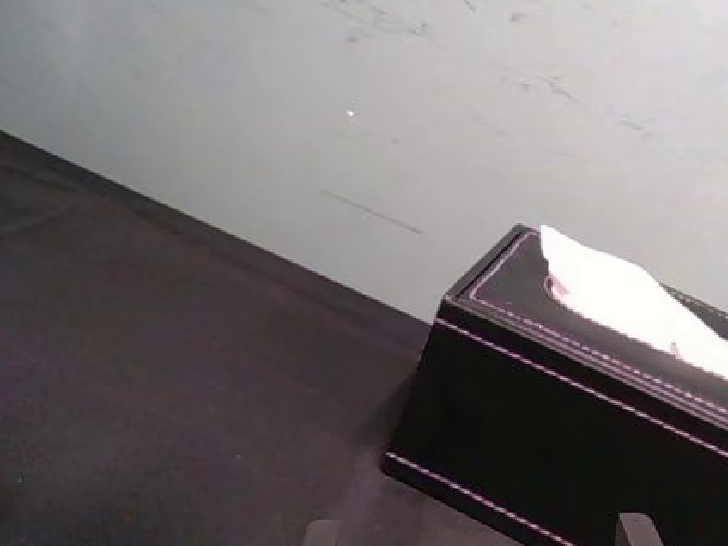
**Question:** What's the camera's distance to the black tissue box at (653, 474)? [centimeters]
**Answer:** Approximately 24.8 centimeters.

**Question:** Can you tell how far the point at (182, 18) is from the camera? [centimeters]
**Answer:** Approximately 75.4 centimeters.

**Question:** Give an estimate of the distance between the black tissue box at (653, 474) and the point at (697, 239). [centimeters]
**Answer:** Approximately 40.6 centimeters.

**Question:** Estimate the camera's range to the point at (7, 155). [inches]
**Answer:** Approximately 19.9 inches.

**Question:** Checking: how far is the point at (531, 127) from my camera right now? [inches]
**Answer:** Approximately 24.7 inches.

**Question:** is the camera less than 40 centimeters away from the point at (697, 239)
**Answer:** No.

